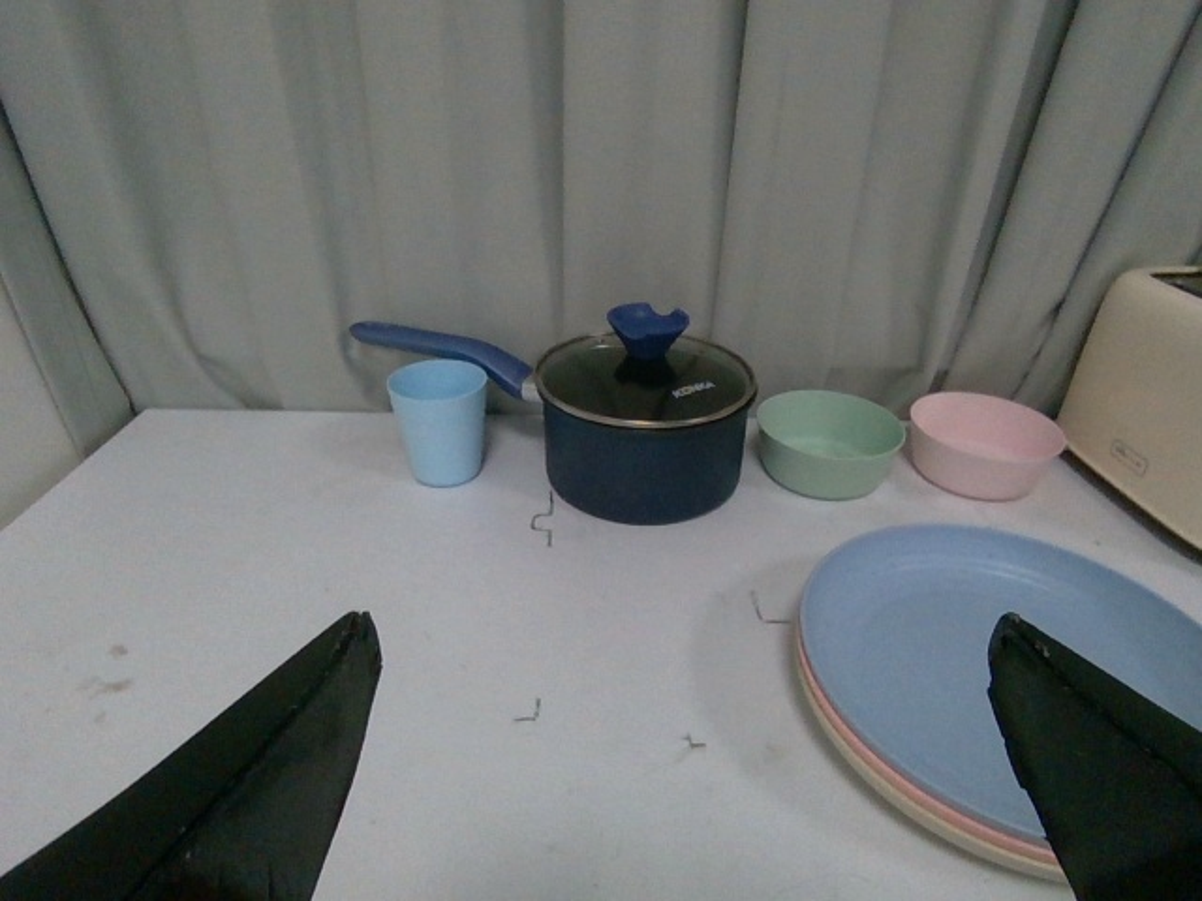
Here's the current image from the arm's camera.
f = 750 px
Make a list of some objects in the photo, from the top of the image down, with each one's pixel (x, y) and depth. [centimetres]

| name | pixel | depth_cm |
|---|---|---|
| gray curtain | [891, 203] | 59.0 |
| light blue cup | [438, 404] | 55.6 |
| cream toaster | [1131, 410] | 59.0 |
| dark blue saucepan | [645, 419] | 51.0 |
| pink bowl | [966, 443] | 66.4 |
| green bowl | [834, 445] | 65.4 |
| blue plate | [896, 624] | 45.9 |

